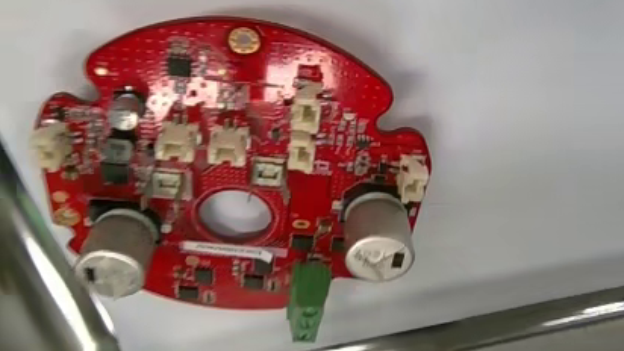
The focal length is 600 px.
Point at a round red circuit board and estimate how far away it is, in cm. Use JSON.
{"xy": [237, 171], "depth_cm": 14.0}
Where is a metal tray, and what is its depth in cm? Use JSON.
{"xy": [491, 333], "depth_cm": 17.2}
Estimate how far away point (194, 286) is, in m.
0.17
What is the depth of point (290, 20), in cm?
13.5
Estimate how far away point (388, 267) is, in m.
0.14
